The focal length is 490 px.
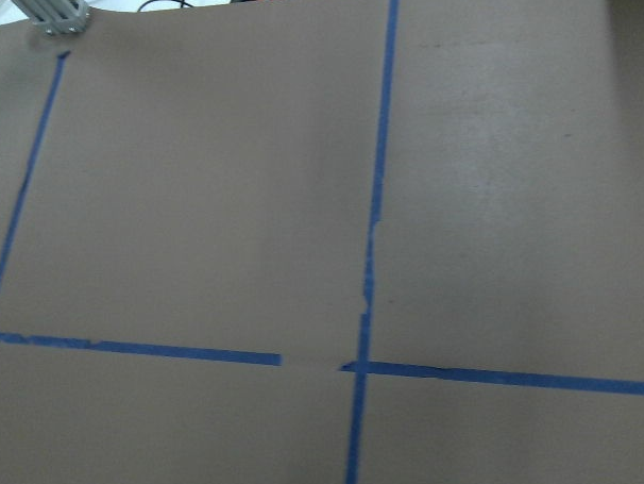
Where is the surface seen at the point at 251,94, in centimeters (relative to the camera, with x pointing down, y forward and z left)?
(-15.9, 53.1, 7.6)

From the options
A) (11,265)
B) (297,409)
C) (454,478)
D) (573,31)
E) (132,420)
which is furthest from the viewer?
(11,265)

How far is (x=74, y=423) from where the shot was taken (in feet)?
1.492

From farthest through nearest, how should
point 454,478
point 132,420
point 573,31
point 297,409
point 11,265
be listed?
point 11,265, point 573,31, point 132,420, point 297,409, point 454,478

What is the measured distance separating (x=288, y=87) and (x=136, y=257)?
23.7 cm

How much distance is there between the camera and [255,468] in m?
0.410

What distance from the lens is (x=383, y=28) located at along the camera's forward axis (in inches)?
20.55

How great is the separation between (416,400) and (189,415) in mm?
198

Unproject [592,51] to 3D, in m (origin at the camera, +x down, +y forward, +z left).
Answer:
(-0.181, 0.465, -0.257)

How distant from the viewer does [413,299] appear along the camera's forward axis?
0.426 meters

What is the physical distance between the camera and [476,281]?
16.53 inches

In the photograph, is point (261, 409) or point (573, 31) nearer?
point (261, 409)

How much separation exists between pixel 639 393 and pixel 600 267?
0.327 feet

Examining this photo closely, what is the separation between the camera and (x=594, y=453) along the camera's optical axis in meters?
0.363

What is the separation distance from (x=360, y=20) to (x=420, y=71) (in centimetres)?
9.5

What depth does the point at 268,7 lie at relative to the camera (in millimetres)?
564

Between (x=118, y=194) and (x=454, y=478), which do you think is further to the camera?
(x=118, y=194)

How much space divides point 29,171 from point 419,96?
1.446 feet

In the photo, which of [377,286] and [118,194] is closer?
[377,286]

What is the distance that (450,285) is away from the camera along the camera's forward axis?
1.390 ft

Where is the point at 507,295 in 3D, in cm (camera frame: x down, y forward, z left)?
(4.5, 41.1, -15.6)

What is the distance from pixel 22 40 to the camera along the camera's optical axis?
24.88 inches

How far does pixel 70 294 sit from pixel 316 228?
0.260 m
